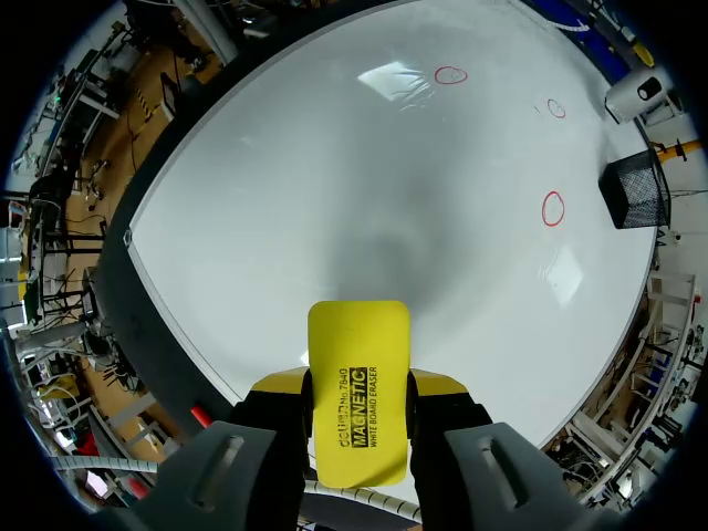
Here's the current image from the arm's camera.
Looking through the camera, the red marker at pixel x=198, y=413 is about 18 centimetres away.
